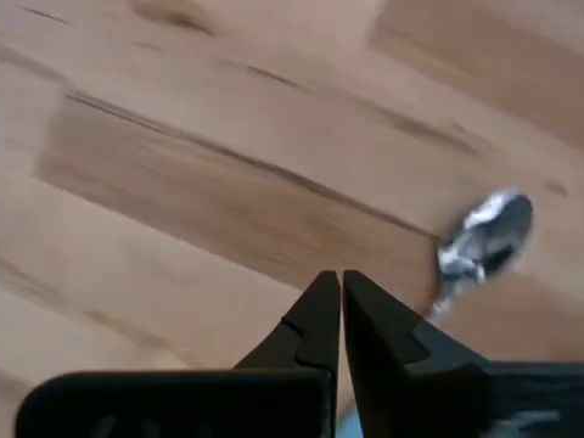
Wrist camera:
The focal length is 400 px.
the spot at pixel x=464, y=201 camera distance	15.9 centimetres
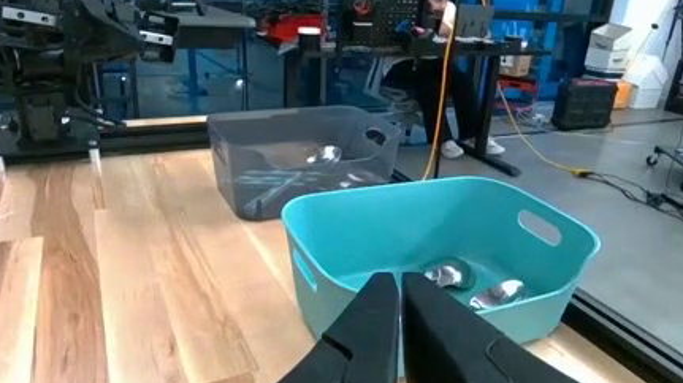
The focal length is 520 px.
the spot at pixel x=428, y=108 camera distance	321.0 centimetres
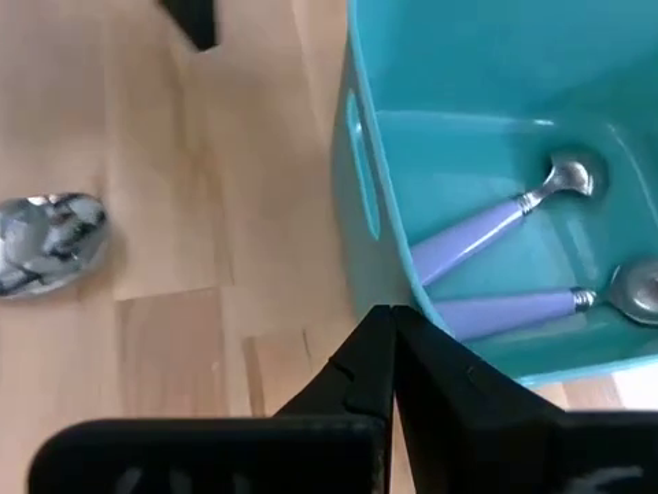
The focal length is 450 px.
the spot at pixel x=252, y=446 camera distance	3.5 centimetres
